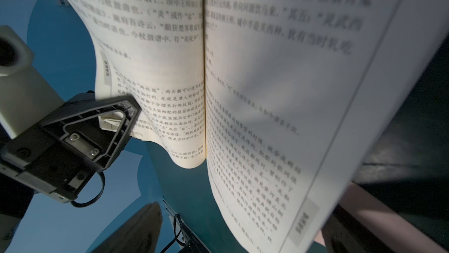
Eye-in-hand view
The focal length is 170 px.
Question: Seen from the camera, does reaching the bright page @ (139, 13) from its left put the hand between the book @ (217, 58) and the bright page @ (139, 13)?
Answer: No.

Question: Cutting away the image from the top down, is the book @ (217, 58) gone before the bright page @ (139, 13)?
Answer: No.

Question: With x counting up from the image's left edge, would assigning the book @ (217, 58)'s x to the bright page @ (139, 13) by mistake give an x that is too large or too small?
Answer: Too large.

